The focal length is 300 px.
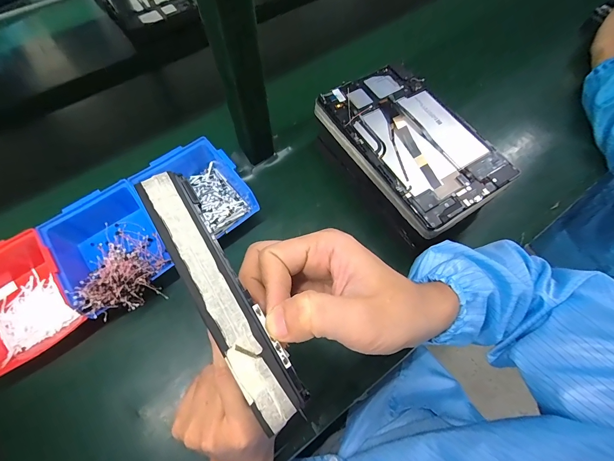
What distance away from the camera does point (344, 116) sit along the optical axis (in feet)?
1.347

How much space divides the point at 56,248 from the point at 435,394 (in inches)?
22.75

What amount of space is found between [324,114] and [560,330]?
1.163 feet

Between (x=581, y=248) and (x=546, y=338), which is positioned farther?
(x=581, y=248)

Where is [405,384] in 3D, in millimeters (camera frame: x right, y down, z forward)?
(155, 244, 480)

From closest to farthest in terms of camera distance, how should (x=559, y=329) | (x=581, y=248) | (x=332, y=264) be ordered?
1. (x=332, y=264)
2. (x=559, y=329)
3. (x=581, y=248)

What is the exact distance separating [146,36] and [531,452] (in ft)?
2.805

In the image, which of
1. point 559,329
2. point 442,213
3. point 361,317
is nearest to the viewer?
point 361,317

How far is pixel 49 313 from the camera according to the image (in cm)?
38.3

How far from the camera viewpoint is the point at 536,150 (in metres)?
0.516

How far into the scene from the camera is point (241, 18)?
30.3 centimetres

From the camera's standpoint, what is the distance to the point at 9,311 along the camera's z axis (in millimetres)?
391

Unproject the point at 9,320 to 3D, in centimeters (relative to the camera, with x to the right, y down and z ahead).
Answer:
(-37.8, 11.4, 38.6)

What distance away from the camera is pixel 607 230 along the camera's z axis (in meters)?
0.658

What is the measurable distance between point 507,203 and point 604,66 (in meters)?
0.325

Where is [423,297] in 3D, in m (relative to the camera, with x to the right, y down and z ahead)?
(0.076, 0.044, 0.198)

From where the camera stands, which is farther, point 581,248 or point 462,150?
point 581,248

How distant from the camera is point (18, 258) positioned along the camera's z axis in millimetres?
416

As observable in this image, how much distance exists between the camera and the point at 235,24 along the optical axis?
302 mm

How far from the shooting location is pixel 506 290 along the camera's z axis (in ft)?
0.881

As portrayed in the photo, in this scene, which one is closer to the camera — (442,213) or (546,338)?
(546,338)

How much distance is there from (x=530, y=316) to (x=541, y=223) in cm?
23.2

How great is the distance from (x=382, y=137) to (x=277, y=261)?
28.5 cm
